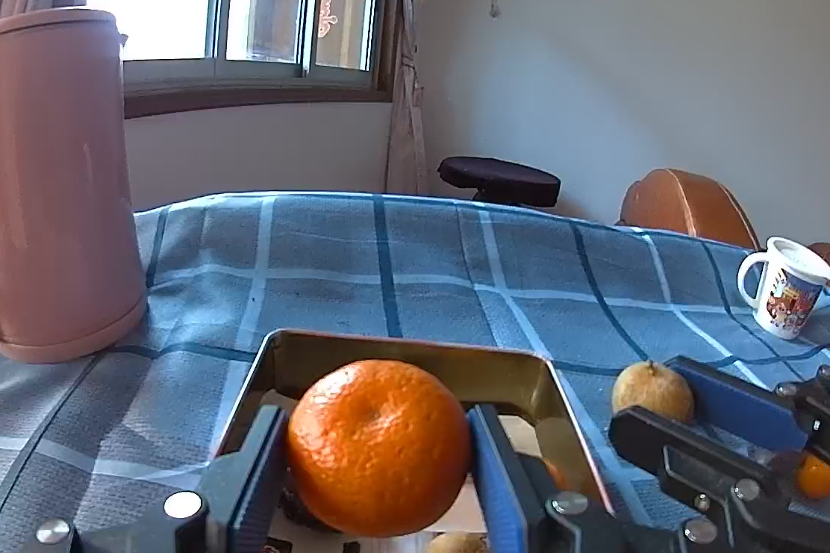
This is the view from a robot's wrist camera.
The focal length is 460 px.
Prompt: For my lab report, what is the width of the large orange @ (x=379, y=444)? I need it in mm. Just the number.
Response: 43

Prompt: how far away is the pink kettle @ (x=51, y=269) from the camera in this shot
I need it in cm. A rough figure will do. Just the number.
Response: 24

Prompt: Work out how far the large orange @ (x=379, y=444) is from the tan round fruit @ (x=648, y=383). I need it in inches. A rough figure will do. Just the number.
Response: 3

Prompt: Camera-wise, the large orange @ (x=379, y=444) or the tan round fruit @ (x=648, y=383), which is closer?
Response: large orange

